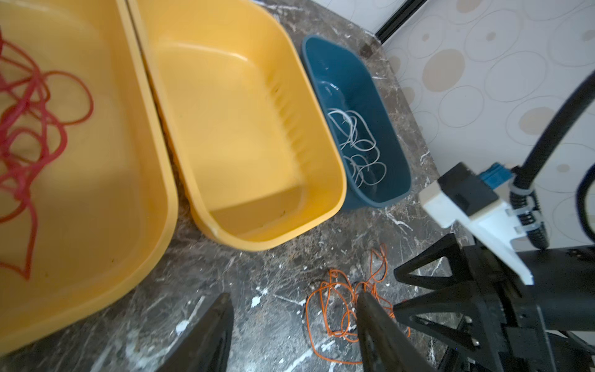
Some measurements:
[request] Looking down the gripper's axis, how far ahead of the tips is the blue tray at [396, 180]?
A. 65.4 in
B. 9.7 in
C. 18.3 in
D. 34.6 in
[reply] B. 9.7 in
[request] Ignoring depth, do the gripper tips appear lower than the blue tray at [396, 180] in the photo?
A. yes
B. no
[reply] A. yes
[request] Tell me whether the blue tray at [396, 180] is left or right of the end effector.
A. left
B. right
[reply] B. right
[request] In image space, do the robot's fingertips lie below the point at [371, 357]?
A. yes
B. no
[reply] B. no
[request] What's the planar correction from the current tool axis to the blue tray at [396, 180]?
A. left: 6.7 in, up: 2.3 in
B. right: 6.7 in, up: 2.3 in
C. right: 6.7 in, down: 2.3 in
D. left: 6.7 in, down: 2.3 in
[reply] C. right: 6.7 in, down: 2.3 in
